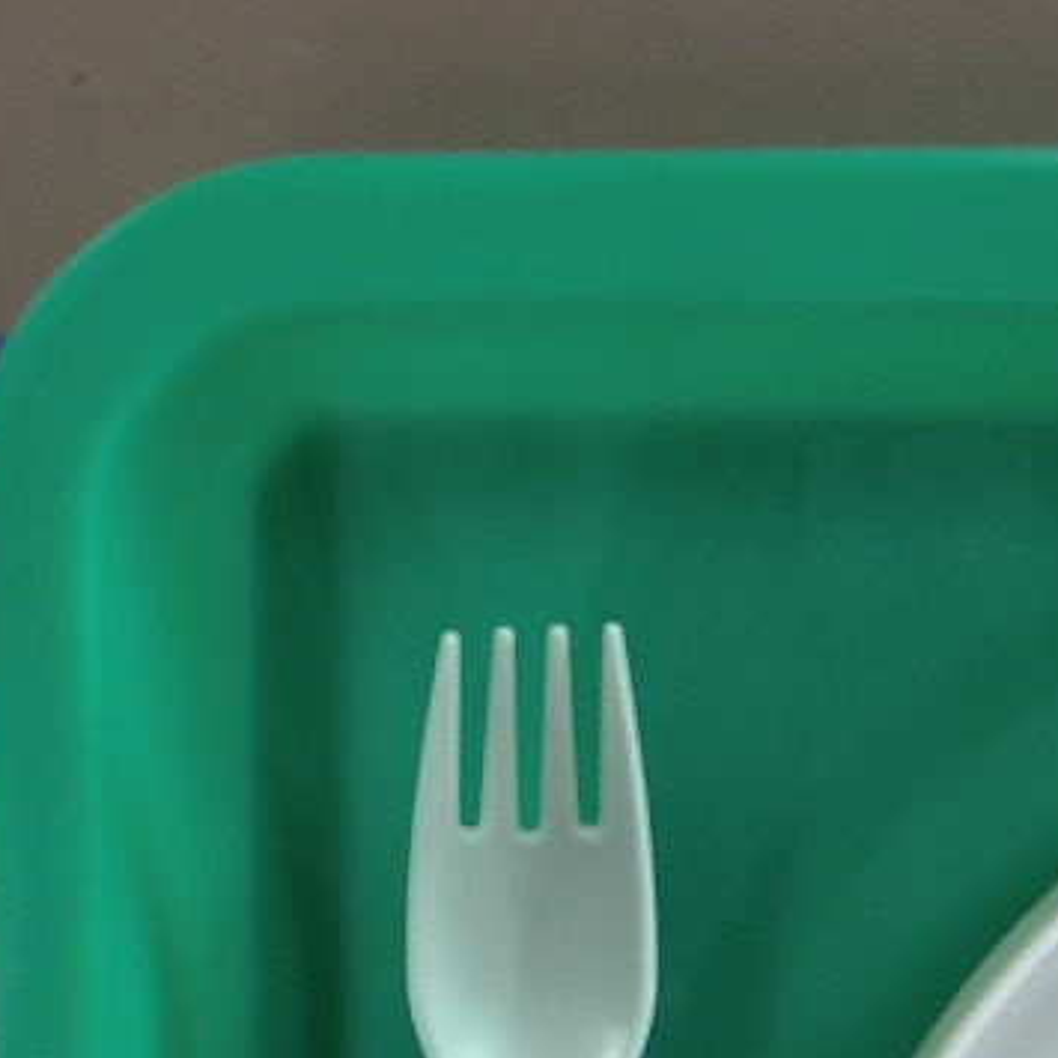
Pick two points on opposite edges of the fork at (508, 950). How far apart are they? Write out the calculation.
Physical size: about 2.7 cm
Edge pixels: (406, 950), (657, 950)
Size in the image = 657 - 406 = 251 px
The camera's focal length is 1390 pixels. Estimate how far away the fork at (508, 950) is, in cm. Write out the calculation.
Distance = focal length * physical size / size in the image = 1390 * 2.7 / 251 = 15.0 cm
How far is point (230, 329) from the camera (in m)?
0.15
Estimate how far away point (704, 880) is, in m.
0.18
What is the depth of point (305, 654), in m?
0.18
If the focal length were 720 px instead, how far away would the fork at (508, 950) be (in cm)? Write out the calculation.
Distance = focal length * physical size / size in the image = 720 * 2.7 / 251 = 7.7 cm
